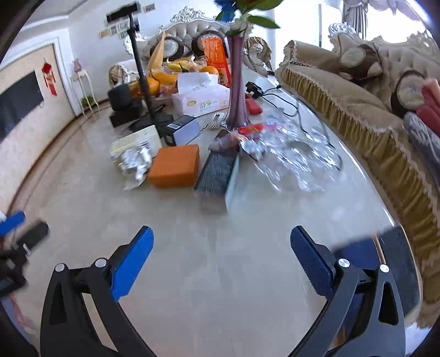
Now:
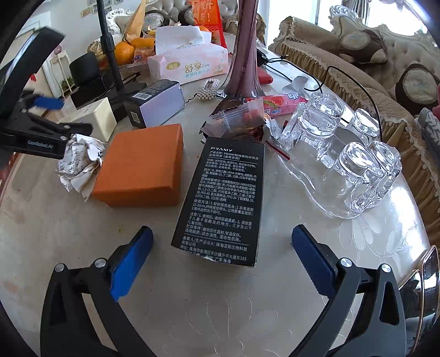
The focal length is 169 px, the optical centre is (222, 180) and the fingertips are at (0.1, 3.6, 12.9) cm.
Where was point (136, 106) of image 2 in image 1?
[170, 133]
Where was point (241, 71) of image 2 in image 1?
[235, 110]
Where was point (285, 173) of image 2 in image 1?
[256, 170]
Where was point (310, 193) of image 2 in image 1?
[271, 181]
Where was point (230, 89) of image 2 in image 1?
[229, 121]
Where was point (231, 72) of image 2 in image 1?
[229, 110]
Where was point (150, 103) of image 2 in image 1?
[179, 131]
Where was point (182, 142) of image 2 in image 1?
[198, 153]
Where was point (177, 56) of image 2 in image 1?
[194, 96]
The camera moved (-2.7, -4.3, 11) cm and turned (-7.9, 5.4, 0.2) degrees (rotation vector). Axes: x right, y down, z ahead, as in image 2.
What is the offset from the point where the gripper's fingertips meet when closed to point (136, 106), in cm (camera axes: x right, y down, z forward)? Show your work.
Match in image 1: (170, 133)
Lens distortion: too large to triangulate
Depth by eye ~ 15.2 cm
Right of the camera ~ -9.3 cm
Down from the camera ~ -7.9 cm
Offset = (right, down, depth) - fingertips = (-9.3, -7.9, 15.2) - (0.1, 3.6, 12.9) = (-9.4, -11.5, 2.3) cm
Between the fingers? no
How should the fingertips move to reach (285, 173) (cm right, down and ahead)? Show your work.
Match in image 1: (256, 170)
Lens distortion: small
Corrected for the turn = (256, 170) rotated by (7.9, -5.4, -0.2) degrees = (240, 146)
Shift in x = 240 - 285 = -45 px
Pixels from centre = 240 - 222 = 18 px
Depth = (focal length * move right - pixels from centre * move ahead) / shift = (169 * (-2.7) - 18 * 11) / (-45) = (-456.3 - 198) / (-45) = -654.3 / (-45) = 14.5 cm
Right of the camera ~ 5.6 cm
Down from the camera ~ -0.6 cm
Offset = (right, down, depth) - fingertips = (5.6, -0.6, 14.5) - (0.1, 3.6, 12.9) = (5.5, -4.2, 1.6) cm
Between the fingers? no
